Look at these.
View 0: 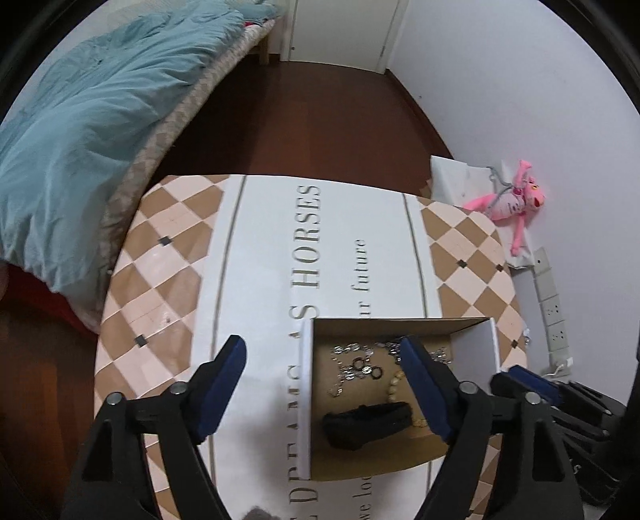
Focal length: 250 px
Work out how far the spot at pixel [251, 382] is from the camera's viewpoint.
The spot at pixel [251, 382] is at a depth of 206 mm.
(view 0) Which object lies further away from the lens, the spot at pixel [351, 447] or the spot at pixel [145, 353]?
Ranking the spot at pixel [351, 447] and the spot at pixel [145, 353] by depth, the farther comes out as the spot at pixel [145, 353].
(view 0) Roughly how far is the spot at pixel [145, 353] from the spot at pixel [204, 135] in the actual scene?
A straight line from the spot at pixel [145, 353] to the spot at pixel [204, 135] would be 1155 mm long.
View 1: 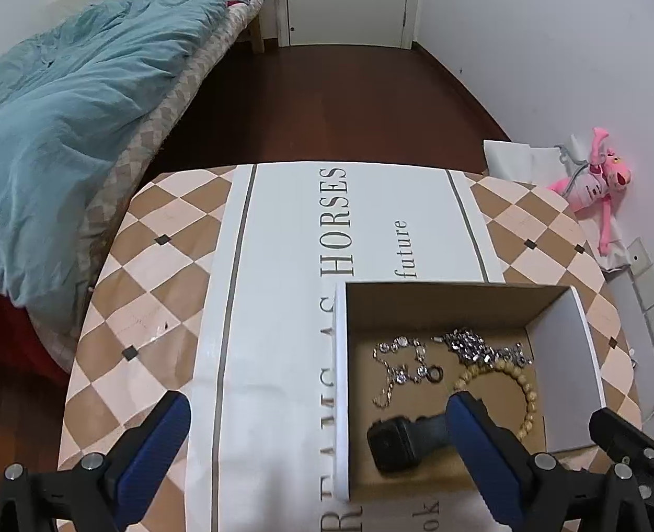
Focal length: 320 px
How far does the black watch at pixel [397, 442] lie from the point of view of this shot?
The camera sees the black watch at pixel [397, 442] at a depth of 158 mm.
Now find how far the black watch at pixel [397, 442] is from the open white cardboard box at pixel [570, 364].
Going straight from the open white cardboard box at pixel [570, 364] to the black watch at pixel [397, 442] covers 145 mm.
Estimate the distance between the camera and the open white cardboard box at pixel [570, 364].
The open white cardboard box at pixel [570, 364] appears at a camera distance of 178 mm.
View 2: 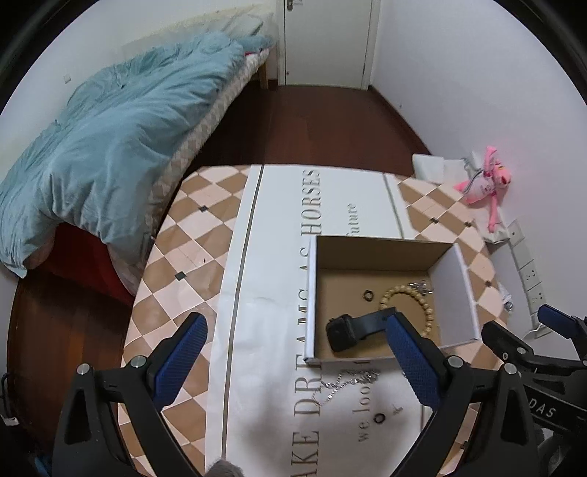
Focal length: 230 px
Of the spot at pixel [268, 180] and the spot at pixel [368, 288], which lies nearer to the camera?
Comparing the spot at pixel [268, 180] with the spot at pixel [368, 288], the nearer to the camera is the spot at pixel [368, 288].
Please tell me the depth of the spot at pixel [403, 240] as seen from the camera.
The image puts the spot at pixel [403, 240] at a depth of 224 mm.
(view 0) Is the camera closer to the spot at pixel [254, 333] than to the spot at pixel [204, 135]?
Yes.
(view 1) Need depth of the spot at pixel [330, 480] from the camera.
The spot at pixel [330, 480] has a depth from the camera of 179 mm.
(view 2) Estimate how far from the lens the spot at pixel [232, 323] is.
The spot at pixel [232, 323] has a depth from the camera of 245 mm.
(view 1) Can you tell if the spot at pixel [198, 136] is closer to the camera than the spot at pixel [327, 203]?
No.
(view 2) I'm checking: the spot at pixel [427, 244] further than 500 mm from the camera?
No.
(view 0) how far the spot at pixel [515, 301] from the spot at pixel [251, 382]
The spot at pixel [251, 382] lies at a distance from the spot at pixel [515, 301] of about 379 mm.
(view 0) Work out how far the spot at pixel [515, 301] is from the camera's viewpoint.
The distance from the camera to the spot at pixel [515, 301] is 292 mm.
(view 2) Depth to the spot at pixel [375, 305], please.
The distance from the camera to the spot at pixel [375, 305] comes out to 256 mm.
